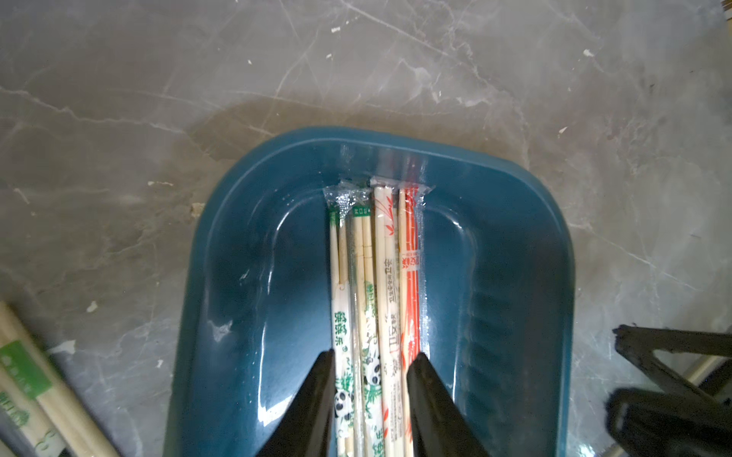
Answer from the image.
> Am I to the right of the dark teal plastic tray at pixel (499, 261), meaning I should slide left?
Nope.
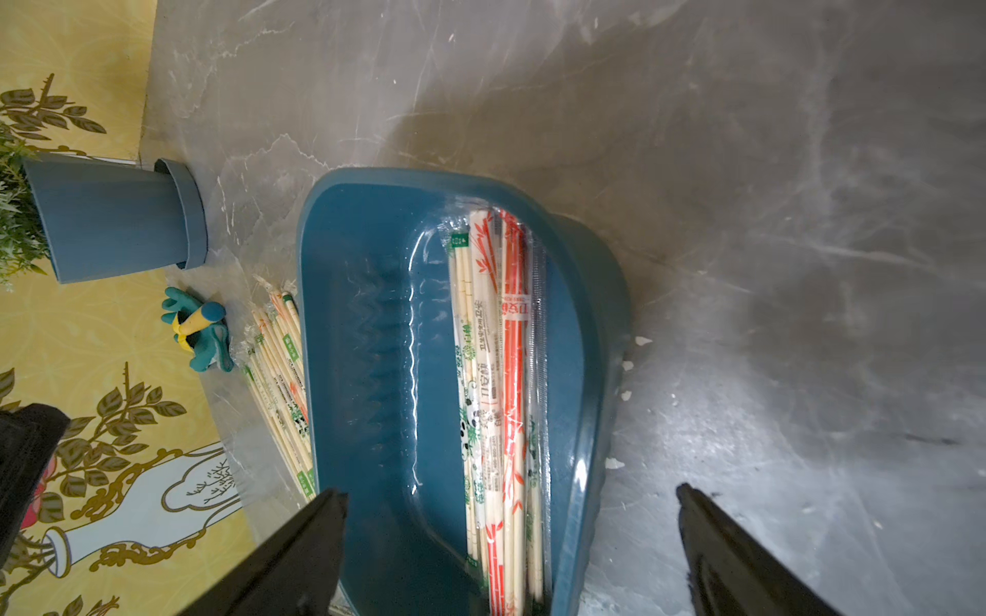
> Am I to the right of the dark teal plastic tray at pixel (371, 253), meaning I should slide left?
Yep.
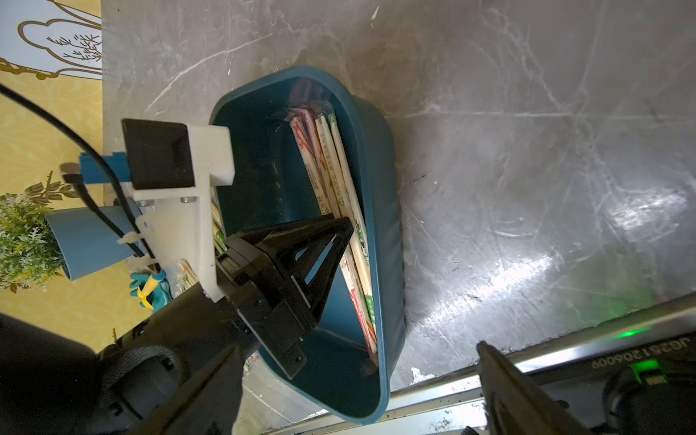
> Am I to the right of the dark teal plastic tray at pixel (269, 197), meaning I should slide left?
Yep.
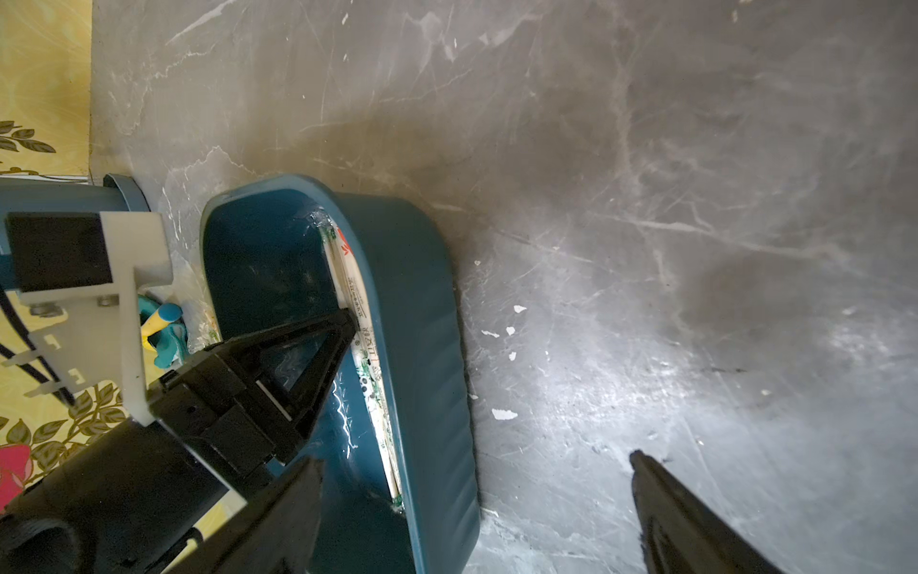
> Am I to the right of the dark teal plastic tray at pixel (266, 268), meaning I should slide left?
Yep.
